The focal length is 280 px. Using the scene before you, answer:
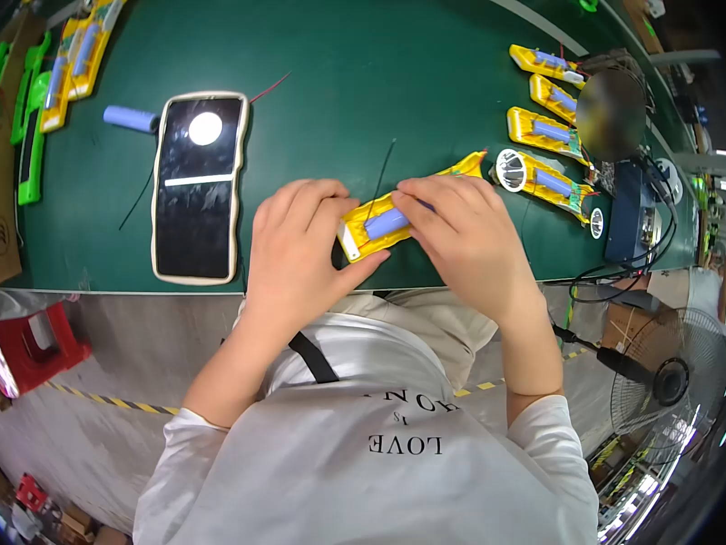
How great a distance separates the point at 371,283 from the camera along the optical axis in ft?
0.866

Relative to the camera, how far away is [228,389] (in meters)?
0.237

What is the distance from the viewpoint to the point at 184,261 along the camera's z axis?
0.683 feet

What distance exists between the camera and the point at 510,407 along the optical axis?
312 millimetres

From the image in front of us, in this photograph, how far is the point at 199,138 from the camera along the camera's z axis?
0.611 feet

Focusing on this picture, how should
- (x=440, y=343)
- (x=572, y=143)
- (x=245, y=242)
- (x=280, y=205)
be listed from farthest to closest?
(x=440, y=343) → (x=572, y=143) → (x=245, y=242) → (x=280, y=205)

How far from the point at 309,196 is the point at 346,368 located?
0.222 metres

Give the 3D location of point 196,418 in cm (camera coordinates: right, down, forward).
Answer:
(-17.9, 16.1, 23.8)

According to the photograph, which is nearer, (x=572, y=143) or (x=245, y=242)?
(x=245, y=242)

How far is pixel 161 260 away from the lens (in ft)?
0.663

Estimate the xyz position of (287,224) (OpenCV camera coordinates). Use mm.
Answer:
(-54, -35, 197)

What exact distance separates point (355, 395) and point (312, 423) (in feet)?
0.209

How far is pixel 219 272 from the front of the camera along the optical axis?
0.718ft

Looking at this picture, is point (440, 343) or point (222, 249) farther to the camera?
point (440, 343)

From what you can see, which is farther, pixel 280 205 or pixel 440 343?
pixel 440 343

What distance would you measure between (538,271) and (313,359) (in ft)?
1.017

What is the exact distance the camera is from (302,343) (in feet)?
1.073

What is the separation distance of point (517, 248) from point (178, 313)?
41.96 inches

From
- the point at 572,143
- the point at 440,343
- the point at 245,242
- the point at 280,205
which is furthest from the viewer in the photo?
the point at 440,343

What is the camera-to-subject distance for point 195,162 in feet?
0.626

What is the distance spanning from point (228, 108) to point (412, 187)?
167mm

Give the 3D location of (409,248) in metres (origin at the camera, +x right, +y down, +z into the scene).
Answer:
(0.045, -0.023, 0.272)

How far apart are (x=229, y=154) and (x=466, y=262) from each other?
201mm
